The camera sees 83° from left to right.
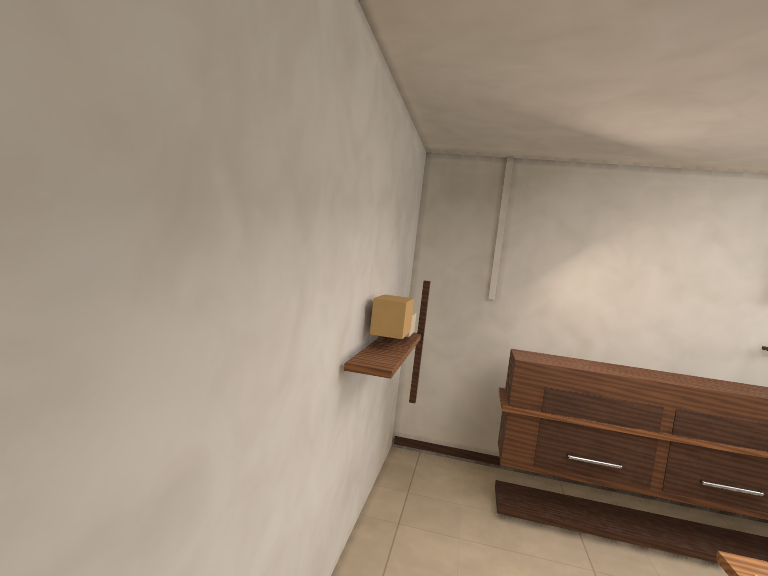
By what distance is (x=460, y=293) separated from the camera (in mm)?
4239

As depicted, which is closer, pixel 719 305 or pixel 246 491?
pixel 246 491

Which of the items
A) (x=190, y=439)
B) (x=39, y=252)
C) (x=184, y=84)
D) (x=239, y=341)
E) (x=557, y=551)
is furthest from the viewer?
(x=557, y=551)

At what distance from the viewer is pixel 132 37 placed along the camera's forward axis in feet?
2.41

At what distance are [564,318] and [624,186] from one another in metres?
1.30

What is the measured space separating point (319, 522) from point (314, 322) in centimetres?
115.7

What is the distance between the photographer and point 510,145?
12.039 feet

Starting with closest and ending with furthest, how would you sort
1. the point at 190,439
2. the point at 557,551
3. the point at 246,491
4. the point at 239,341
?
1. the point at 190,439
2. the point at 239,341
3. the point at 246,491
4. the point at 557,551

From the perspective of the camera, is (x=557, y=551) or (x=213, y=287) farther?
(x=557, y=551)

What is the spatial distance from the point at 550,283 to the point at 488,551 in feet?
7.58

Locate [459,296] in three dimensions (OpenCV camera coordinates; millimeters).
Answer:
(742, 84, 4243)

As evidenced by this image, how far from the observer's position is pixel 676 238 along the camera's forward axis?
3.82 meters

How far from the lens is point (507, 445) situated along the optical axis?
336.2 centimetres

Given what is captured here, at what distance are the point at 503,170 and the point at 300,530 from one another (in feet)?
11.26

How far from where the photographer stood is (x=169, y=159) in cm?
85.5

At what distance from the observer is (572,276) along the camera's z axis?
4016 mm

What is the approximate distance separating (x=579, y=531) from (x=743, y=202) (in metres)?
3.07

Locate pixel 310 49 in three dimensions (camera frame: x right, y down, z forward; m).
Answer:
(-0.241, -0.782, 1.415)

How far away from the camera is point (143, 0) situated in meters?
0.75

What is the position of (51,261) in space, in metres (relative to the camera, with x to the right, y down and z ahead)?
(-0.497, -0.040, 0.645)

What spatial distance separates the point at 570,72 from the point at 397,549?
3.08 meters

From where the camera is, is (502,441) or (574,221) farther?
(574,221)

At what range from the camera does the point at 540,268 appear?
407.1cm
